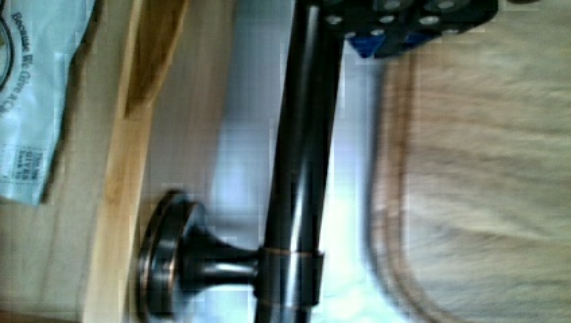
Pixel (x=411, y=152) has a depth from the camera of 228mm.
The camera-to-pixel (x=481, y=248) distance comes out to 224mm.
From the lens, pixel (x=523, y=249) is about 223mm away.
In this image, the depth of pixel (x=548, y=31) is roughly 232mm.
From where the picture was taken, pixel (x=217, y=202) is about 243mm away.
